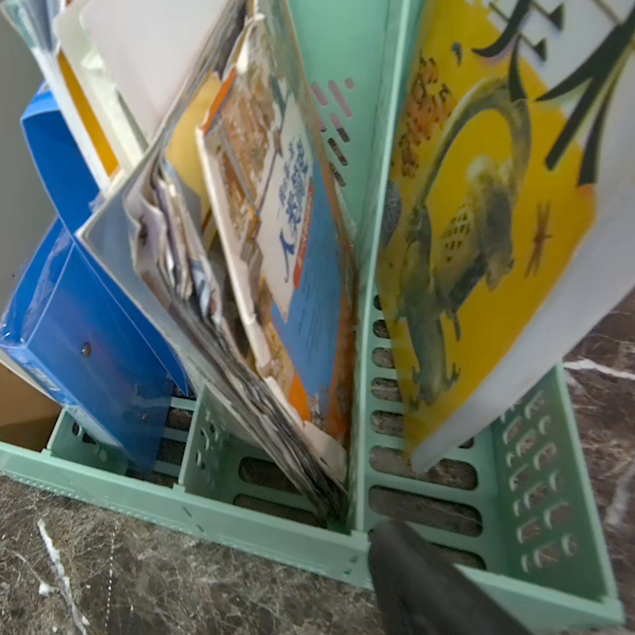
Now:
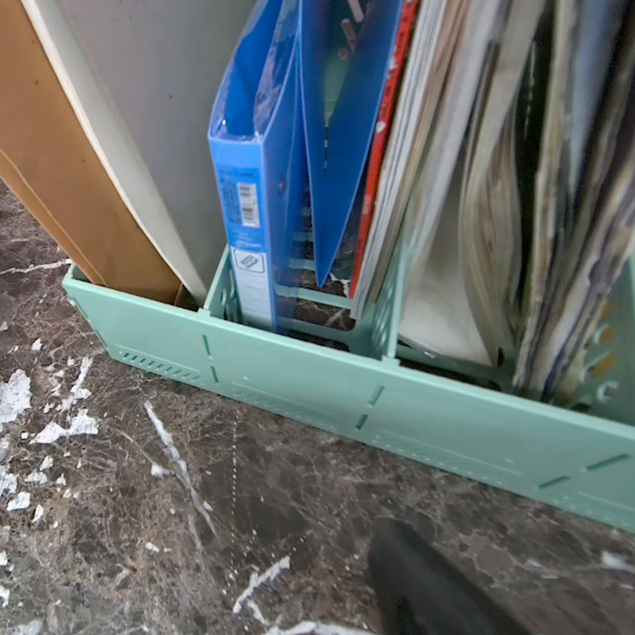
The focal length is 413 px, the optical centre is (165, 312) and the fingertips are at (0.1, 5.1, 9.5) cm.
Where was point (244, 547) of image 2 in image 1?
out of view
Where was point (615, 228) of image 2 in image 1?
[257, 400]
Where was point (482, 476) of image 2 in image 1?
[309, 568]
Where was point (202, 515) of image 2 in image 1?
[80, 630]
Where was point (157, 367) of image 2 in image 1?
[46, 487]
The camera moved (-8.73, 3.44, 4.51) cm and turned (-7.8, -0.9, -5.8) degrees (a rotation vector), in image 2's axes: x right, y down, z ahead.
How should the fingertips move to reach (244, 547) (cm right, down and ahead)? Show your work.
Same point in image 1: out of view, so can't triangulate
Depth by eye ≈ 22.5 cm
Right of the camera ≈ 4.3 cm
Down from the camera ≈ 11.9 cm
Offset = (right, down, depth) - fingertips = (4.3, 11.9, 22.5) - (0.1, 5.1, 9.5) = (4.2, 6.8, 13.0) cm
Between the fingers? no
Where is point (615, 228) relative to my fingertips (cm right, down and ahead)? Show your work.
Same point in image 1: (257, 400)
Lens distortion: small
With the camera's turn undone = (257, 400) rotated by (7.8, 0.9, 5.8) degrees = (255, 352)
Disparity in x = 255 - 615 = -360 px
Pixels from centre = 255 - 165 = 90 px
Depth = (focal length × move right - pixels from centre × move ahead) / disparity = (413 × (-8.73) - 90 × 4.51) / (-360) = (-3605.49 - 405.9) / (-360) = -4011.39 / (-360) = 11.1 cm
Right of the camera ≈ 12.2 cm
Down from the camera ≈ -2.1 cm
Offset = (right, down, depth) - fingertips = (12.2, -2.1, 11.1) - (0.1, 5.1, 9.5) = (12.1, -7.2, 1.6) cm
Between the fingers? no
